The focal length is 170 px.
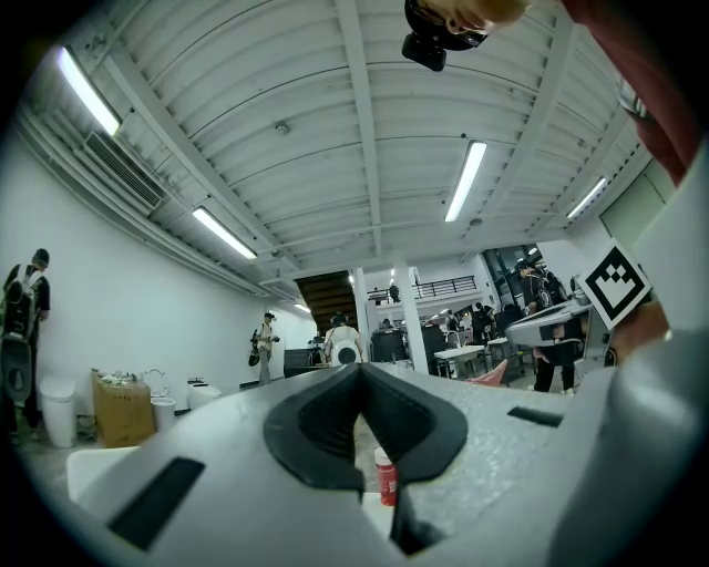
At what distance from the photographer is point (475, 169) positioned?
4.422 ft

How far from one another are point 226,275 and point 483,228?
16.722 ft

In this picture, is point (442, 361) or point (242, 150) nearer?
point (242, 150)

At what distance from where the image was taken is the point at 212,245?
95.36 inches

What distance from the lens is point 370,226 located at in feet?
7.877

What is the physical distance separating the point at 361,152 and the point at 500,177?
6.559 feet

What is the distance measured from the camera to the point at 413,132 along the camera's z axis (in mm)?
1293

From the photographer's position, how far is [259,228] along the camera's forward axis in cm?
218.9

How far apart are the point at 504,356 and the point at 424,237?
2612 mm

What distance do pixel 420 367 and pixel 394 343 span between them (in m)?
0.602

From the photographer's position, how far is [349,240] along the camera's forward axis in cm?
296.8

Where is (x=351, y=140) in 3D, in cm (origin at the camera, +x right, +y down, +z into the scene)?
(-5.0, -137.4, 136.4)

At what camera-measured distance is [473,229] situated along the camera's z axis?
2846 mm

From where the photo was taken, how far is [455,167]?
5.456ft

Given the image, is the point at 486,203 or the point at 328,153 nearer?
the point at 328,153

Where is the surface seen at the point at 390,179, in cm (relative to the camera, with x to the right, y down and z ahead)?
(41.2, -122.1, 185.0)

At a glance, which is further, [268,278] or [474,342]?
[268,278]
